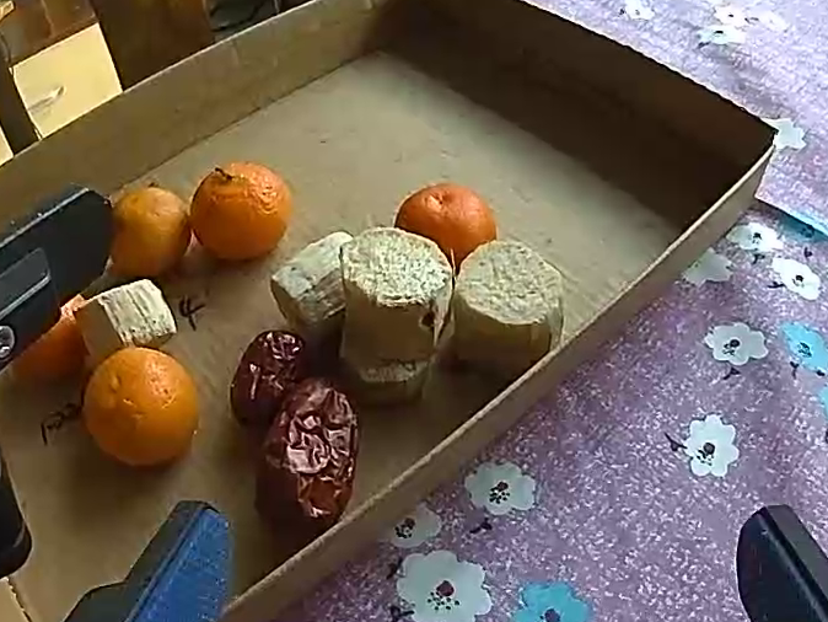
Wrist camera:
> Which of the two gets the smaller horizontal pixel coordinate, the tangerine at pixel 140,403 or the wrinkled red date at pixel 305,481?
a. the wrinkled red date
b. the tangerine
b. the tangerine
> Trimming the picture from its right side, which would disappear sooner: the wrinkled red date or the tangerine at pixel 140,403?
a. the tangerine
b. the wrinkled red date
b. the wrinkled red date
